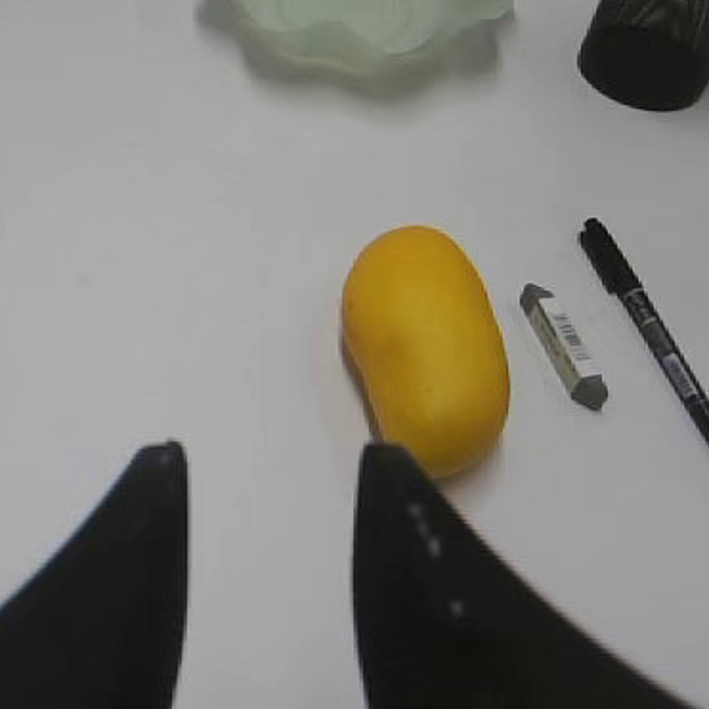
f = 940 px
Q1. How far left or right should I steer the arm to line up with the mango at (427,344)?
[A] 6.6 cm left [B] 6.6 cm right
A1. [B]

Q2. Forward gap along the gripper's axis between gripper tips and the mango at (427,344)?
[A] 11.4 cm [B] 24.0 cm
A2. [B]

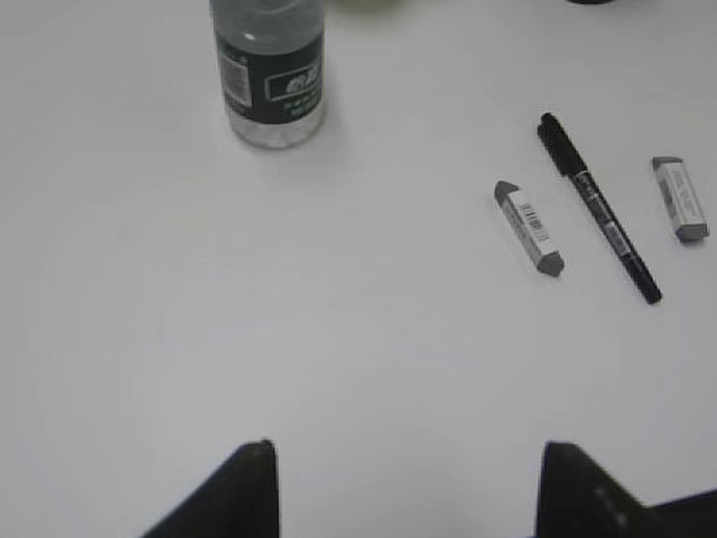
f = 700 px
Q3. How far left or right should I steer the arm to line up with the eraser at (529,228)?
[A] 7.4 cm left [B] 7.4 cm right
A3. [B]

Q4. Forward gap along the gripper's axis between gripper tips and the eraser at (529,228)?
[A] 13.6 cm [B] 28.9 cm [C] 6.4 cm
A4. [B]

